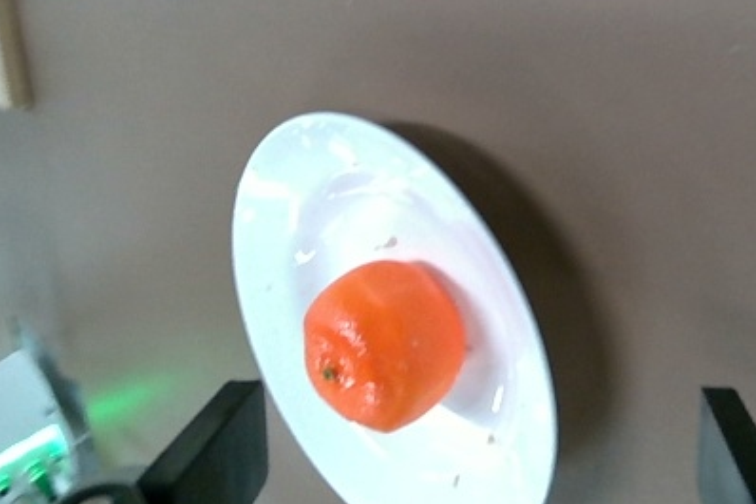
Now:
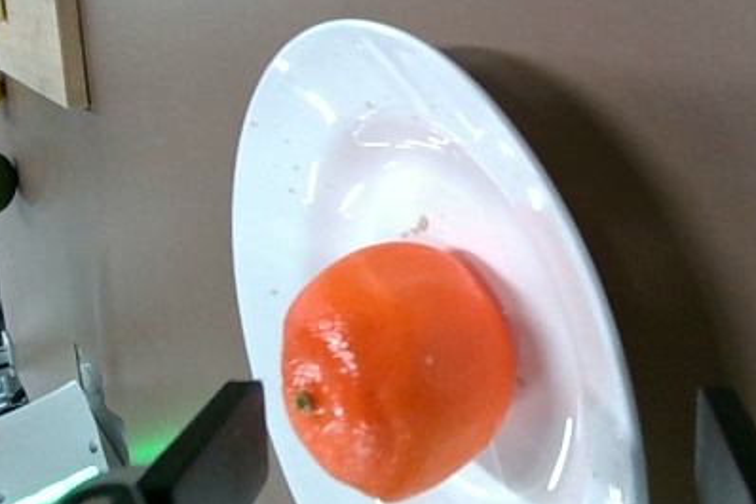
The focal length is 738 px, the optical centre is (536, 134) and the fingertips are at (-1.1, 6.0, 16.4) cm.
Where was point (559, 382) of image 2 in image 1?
[494, 346]
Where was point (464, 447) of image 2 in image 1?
[436, 393]
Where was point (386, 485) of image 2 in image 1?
[387, 422]
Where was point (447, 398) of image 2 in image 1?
[426, 365]
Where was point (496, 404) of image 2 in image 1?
[456, 364]
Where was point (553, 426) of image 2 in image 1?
[492, 374]
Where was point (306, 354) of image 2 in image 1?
[328, 343]
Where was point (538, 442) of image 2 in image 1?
[481, 384]
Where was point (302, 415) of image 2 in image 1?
[328, 382]
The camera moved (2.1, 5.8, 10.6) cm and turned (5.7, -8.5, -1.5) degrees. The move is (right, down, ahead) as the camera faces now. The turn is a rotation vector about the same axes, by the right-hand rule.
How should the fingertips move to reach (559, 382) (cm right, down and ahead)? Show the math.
Match in image 1: (494, 346)
Lens distortion: too large to triangulate
Depth by eye ≈ 21.3 cm
Right of the camera = (x - centre x) * depth / focal length = (559 - 536) * 21.3 / 738 = 0.7 cm
Down from the camera = (y - centre y) * depth / focal length = (382 - 134) * 21.3 / 738 = 7.2 cm
Offset = (right, down, depth) - fingertips = (0.7, 7.2, 21.3) - (-1.1, 6.0, 16.4) = (1.8, 1.2, 4.9) cm
Between the fingers? no
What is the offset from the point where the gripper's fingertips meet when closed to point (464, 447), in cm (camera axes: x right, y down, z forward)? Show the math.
Match in image 1: (436, 393)
Lens distortion: small
Corrected for the turn = (436, 393) rotated by (-5.7, 8.5, 1.5) degrees = (536, 474)
Disparity in x = 536 - 464 = 72 px
Pixels from centre = 536 - 536 = 0 px
Depth = (focal length * move right - pixels from centre * move ahead) / disparity = (738 * 2.1 - 0 * 10.6) / 72 = (1549.8 - 0) / 72 = 1549.8 / 72 = 21.5 cm
Right of the camera = (x - centre x) * depth / focal length = (464 - 536) * 21.5 / 738 = -2.1 cm
Down from the camera = (y - centre y) * depth / focal length = (447 - 134) * 21.5 / 738 = 9.1 cm
Offset = (right, down, depth) - fingertips = (-2.1, 9.1, 21.5) - (-1.1, 6.0, 16.4) = (-1.0, 3.1, 5.1) cm
Between the fingers? no
